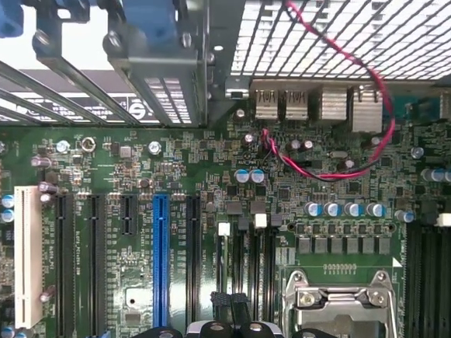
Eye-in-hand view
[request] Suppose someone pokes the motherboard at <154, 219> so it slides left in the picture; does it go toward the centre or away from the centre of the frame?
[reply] Away from the centre.
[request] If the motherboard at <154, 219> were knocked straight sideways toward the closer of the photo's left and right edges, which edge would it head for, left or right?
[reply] Left.
